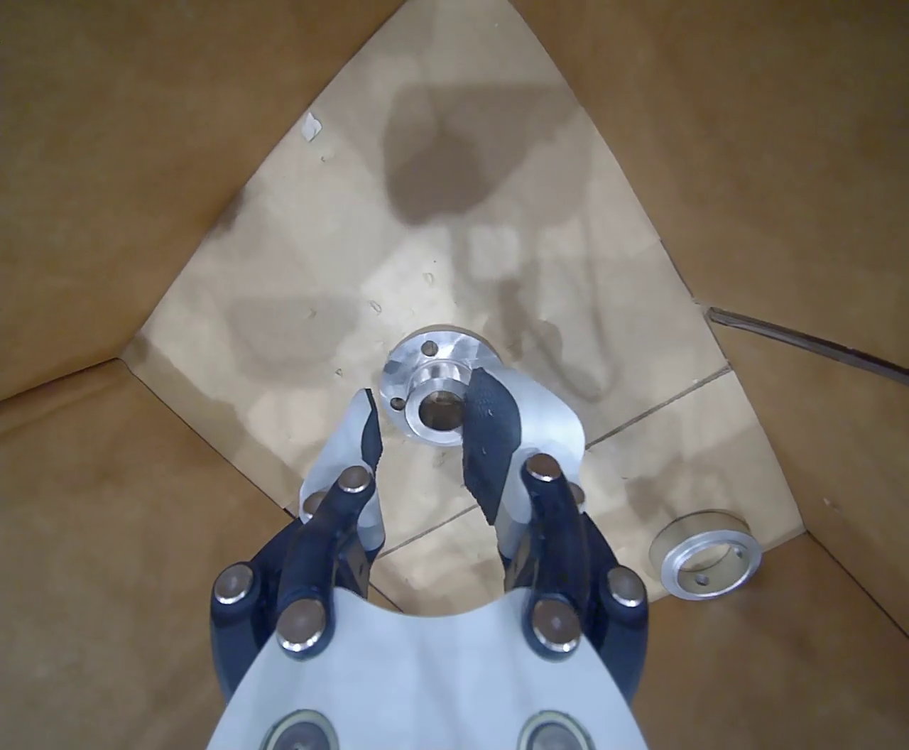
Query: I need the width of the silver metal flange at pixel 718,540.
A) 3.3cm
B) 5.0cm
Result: B
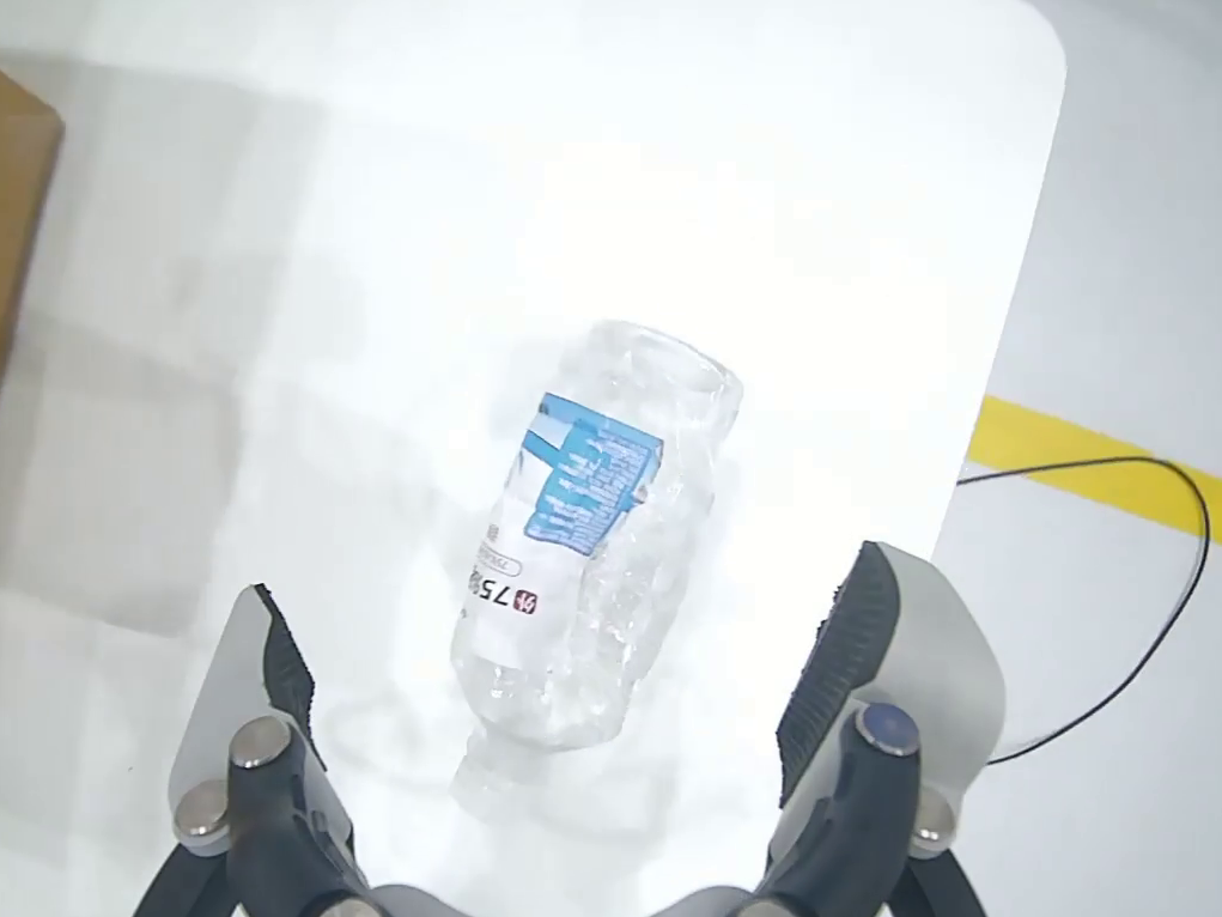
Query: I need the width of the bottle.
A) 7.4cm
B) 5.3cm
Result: A
